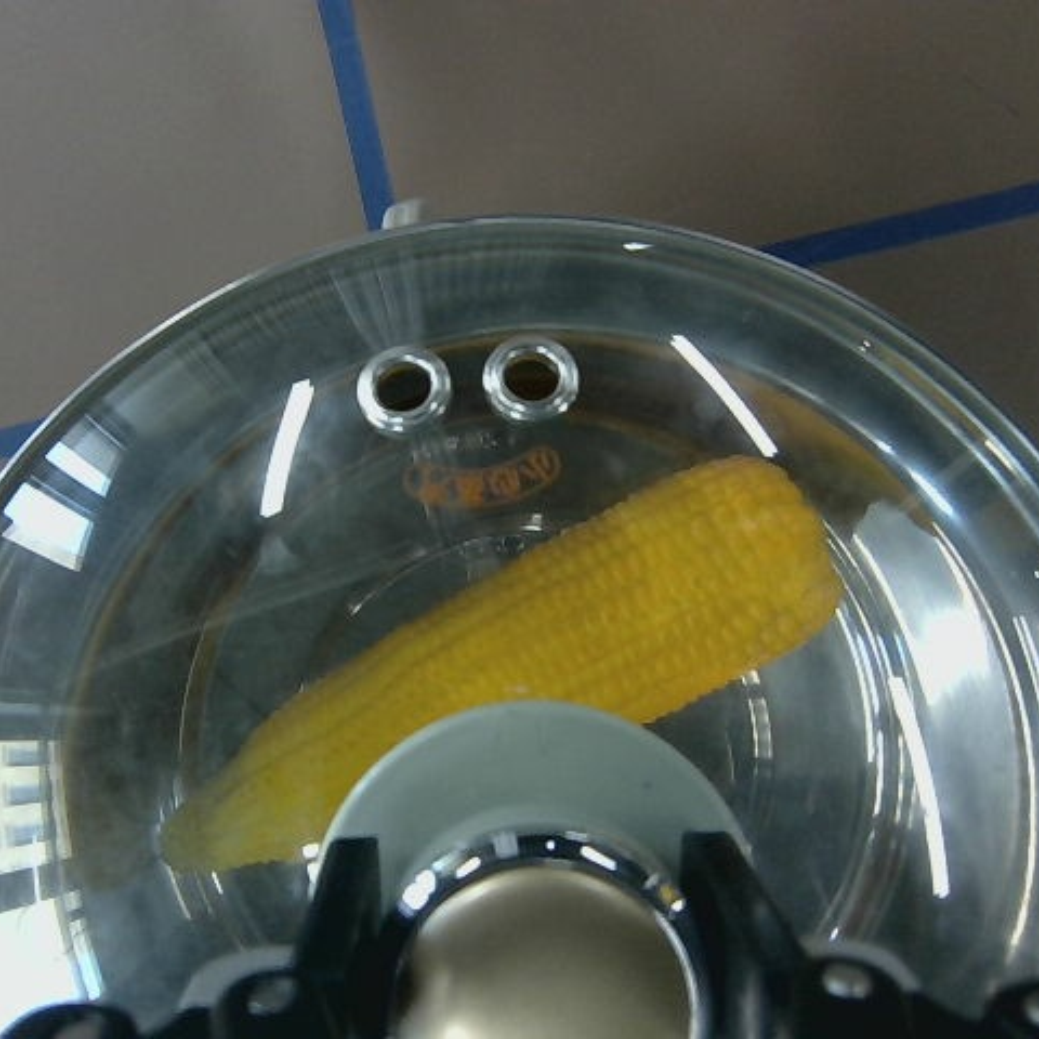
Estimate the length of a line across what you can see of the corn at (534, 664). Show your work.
Physical size: about 17.2 cm
Edges: (166, 857), (816, 518)
Apparent size = sqrt((816 - 166)^2 + (857 - 518)^2) = 733 px
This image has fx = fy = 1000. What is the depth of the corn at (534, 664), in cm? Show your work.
Depth = focal length * physical size / apparent size = 1000 * 17.2 / 733 = 23.5 cm
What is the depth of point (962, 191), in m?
0.319
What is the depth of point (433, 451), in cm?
25.1
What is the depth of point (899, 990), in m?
0.108
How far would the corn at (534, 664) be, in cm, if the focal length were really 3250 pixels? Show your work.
Depth = focal length * physical size / apparent size = 3250 * 17.2 / 733 = 76.3 cm
